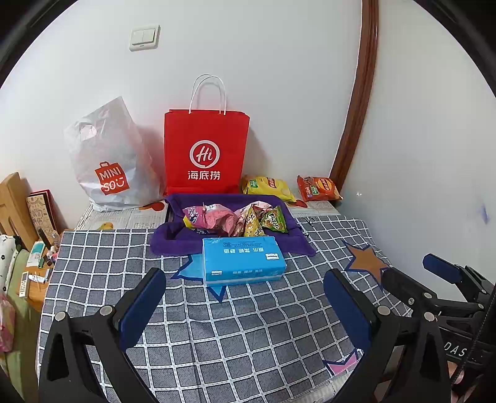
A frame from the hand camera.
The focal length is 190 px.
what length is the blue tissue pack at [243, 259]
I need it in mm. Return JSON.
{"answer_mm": 155}
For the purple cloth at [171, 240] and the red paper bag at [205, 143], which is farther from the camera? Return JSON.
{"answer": "red paper bag"}
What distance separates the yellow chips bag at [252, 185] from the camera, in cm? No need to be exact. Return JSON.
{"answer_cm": 62}
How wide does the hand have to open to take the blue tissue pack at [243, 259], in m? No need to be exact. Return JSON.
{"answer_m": 0.09}
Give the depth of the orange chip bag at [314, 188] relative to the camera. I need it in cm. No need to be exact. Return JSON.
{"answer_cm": 71}
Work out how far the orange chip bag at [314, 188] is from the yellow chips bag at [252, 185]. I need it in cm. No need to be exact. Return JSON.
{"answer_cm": 26}
